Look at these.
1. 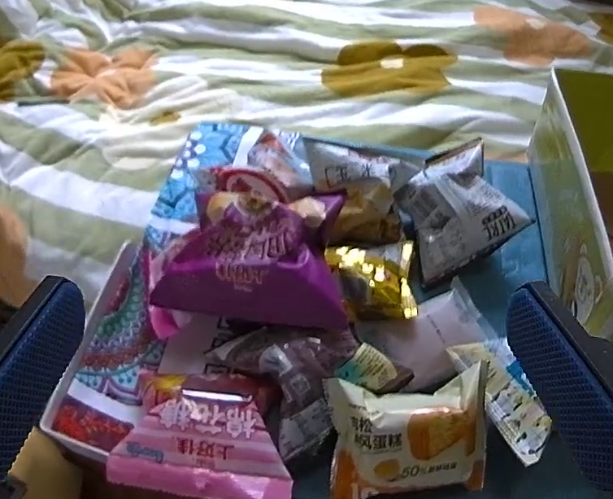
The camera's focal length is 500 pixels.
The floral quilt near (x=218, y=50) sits 42.9 in from the camera.
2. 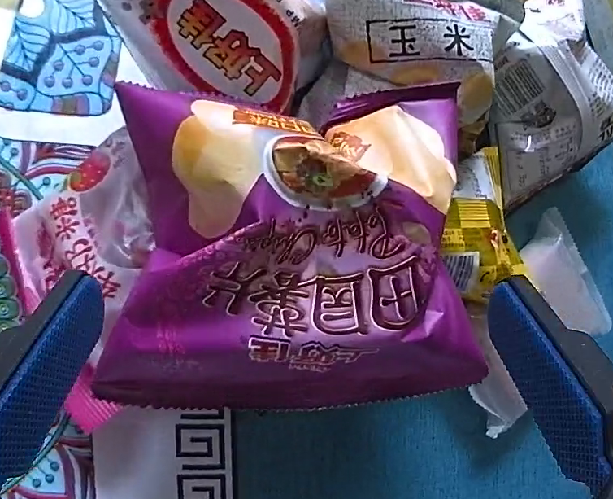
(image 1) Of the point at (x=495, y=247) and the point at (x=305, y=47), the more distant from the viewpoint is the point at (x=305, y=47).
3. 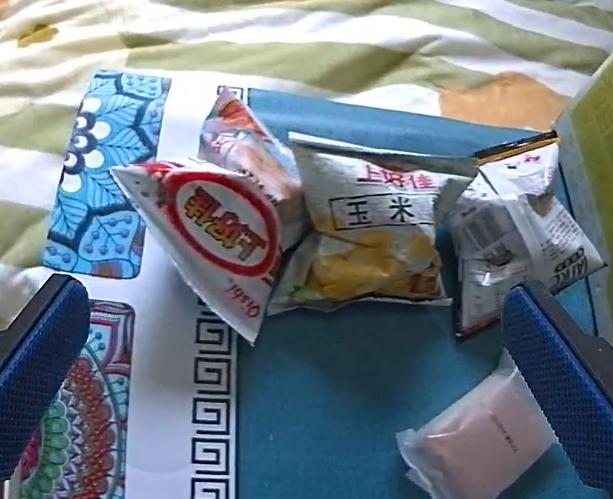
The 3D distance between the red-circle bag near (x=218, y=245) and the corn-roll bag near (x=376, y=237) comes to 3.5 in.
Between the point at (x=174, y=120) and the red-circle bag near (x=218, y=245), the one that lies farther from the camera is the point at (x=174, y=120).
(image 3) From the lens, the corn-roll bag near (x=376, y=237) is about 11.2 in away.
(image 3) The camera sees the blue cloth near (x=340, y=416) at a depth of 12.3 in.
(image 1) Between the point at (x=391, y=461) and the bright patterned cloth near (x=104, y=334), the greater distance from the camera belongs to the bright patterned cloth near (x=104, y=334).
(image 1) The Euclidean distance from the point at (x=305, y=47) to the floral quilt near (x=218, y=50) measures 8.2 in.
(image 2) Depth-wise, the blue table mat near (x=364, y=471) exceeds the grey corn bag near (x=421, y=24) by 1.8 in.
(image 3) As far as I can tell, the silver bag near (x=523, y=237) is 11.9 in from the camera.
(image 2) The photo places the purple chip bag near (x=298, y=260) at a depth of 6.1 in.
